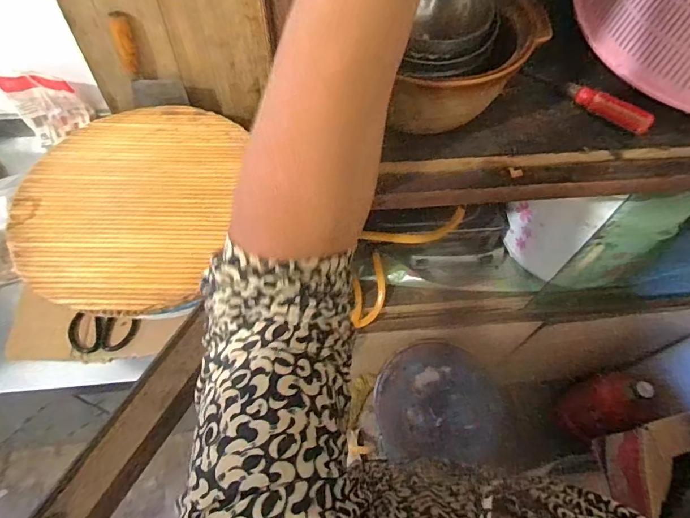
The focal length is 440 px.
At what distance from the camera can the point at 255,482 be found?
0.190 metres

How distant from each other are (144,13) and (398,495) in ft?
2.813

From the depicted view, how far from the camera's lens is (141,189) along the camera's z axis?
79.8 centimetres

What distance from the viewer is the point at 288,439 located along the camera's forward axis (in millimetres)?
202

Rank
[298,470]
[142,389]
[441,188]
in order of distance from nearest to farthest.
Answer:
[298,470]
[142,389]
[441,188]

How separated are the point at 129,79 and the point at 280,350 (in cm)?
82.1

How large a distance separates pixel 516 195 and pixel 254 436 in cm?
43.5

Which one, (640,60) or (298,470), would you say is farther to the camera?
(640,60)

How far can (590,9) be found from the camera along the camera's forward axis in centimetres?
53.9

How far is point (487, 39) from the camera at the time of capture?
44.3cm

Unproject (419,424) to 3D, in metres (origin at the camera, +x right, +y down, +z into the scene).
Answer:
(0.140, 0.310, 0.828)

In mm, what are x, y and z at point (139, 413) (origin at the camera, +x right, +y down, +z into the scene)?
(-152, 115, 327)

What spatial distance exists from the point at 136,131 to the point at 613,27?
2.522 feet

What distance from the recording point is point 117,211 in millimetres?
769

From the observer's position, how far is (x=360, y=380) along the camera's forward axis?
1043 millimetres

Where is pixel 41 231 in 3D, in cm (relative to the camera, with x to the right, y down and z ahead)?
(-49.5, -4.6, 72.1)

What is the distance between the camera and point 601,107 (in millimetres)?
523

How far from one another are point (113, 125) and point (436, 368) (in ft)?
2.528

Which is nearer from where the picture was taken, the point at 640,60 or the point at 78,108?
the point at 640,60

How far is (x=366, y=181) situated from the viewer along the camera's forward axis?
0.244 m

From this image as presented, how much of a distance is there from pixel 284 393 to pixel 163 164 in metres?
0.723

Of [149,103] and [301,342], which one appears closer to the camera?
[301,342]

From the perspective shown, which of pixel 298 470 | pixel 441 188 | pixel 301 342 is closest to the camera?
pixel 298 470
